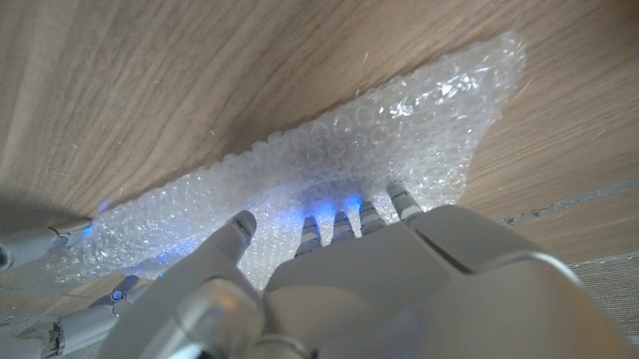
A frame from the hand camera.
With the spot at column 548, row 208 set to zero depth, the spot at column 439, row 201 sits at -28 millimeters.
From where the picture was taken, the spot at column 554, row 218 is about 191 millimeters away.
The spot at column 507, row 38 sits 91 millimeters from the camera.
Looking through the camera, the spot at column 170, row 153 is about 130 millimeters away.
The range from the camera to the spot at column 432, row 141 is 118 millimeters.
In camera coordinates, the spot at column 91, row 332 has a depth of 185 millimeters.
